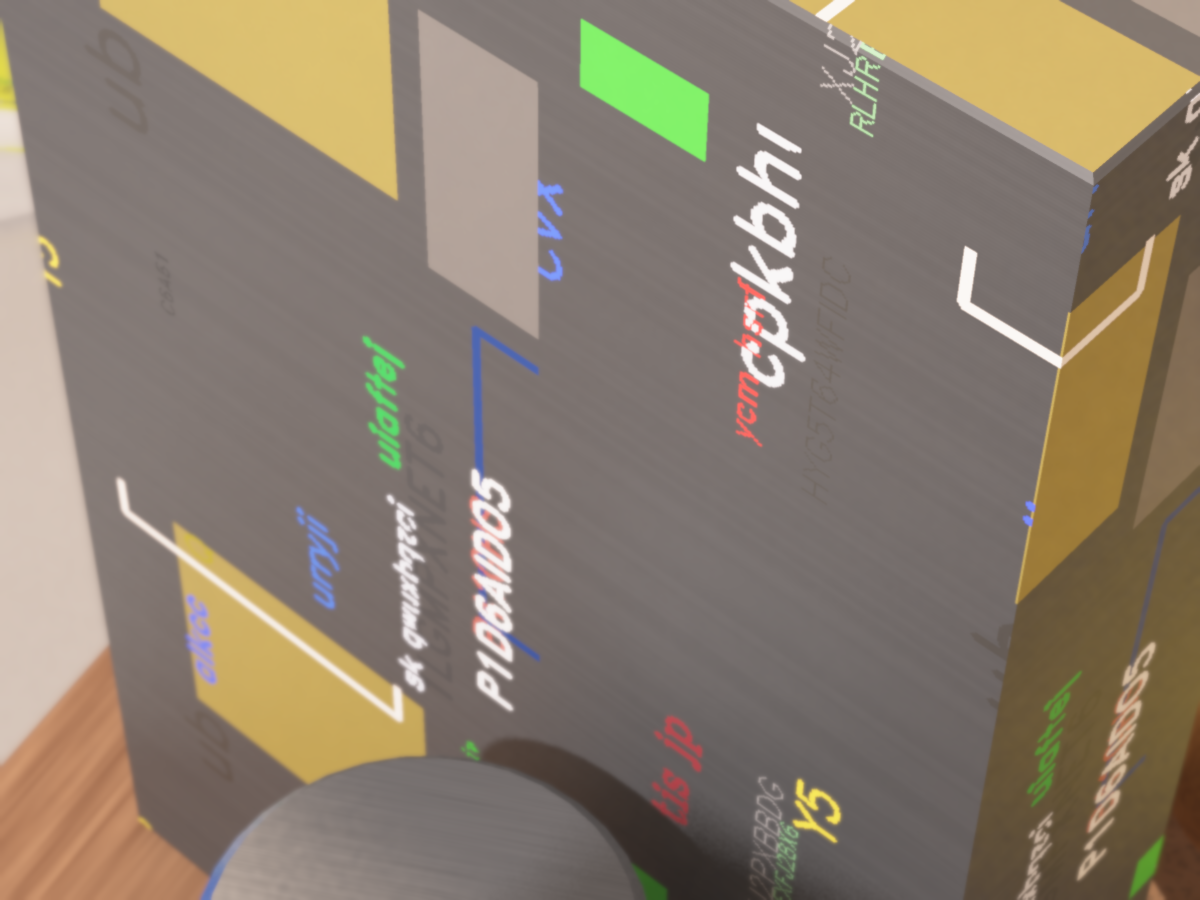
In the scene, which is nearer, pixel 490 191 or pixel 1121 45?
pixel 1121 45

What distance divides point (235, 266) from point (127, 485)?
3.29 inches

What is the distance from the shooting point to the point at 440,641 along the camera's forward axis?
469mm

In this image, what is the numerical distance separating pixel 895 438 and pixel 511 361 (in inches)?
2.73

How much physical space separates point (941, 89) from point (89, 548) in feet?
4.275

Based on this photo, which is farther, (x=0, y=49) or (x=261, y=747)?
(x=0, y=49)

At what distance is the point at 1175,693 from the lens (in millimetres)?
434

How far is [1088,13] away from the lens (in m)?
0.326

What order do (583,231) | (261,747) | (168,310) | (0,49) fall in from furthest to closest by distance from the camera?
(0,49)
(261,747)
(168,310)
(583,231)

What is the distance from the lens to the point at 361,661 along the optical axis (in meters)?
0.493

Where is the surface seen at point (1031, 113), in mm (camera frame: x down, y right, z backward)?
(-35, 45, -315)

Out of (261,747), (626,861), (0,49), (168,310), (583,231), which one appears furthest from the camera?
(0,49)

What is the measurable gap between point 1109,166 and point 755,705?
0.126 metres

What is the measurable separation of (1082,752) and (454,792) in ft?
0.298

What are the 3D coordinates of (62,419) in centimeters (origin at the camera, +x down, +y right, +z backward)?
(-1.7, -29.2, -164.2)

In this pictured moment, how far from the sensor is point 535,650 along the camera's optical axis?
0.449 meters

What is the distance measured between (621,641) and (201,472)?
0.097 m

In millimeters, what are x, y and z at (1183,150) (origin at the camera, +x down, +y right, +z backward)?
(-32, 62, -323)

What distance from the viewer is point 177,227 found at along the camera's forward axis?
45.2 centimetres

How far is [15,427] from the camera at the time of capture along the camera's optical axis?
1.638m

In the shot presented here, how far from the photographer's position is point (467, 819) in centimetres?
43.5

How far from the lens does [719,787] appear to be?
0.434m

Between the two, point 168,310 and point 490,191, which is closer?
point 490,191
